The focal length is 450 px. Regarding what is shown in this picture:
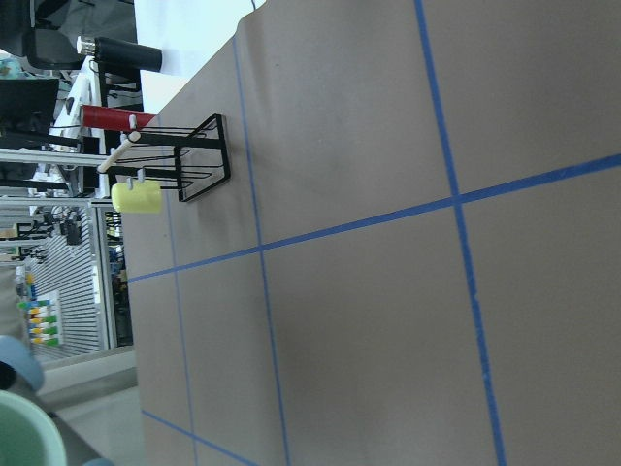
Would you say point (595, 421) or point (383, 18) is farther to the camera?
point (383, 18)

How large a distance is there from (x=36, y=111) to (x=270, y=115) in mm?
1745

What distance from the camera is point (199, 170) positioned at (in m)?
0.964

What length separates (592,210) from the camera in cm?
37.6

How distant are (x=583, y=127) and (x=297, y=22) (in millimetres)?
453

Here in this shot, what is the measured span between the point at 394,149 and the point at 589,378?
0.307 m

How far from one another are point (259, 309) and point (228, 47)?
492mm

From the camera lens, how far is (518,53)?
41.8cm

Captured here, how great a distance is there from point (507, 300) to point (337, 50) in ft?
1.287

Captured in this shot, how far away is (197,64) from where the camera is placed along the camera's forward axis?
1176mm

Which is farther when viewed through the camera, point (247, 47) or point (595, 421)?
point (247, 47)

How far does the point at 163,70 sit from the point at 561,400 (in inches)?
52.71

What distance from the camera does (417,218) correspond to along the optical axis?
1.699 ft

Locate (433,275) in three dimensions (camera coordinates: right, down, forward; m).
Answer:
(0.138, 0.049, 0.504)

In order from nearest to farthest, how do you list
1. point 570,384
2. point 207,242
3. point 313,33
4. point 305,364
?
point 570,384 < point 313,33 < point 305,364 < point 207,242

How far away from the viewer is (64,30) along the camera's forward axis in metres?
2.142

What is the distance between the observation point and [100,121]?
1.290 metres

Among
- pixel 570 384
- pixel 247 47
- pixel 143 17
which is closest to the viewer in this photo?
pixel 570 384

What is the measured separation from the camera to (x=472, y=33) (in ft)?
1.490

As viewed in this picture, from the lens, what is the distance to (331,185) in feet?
2.080

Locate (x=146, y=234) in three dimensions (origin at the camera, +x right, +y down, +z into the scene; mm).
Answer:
(-462, 9, 1257)

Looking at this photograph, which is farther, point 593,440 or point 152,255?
point 152,255

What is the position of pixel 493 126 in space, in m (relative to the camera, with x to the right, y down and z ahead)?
(0.180, -0.103, 0.441)
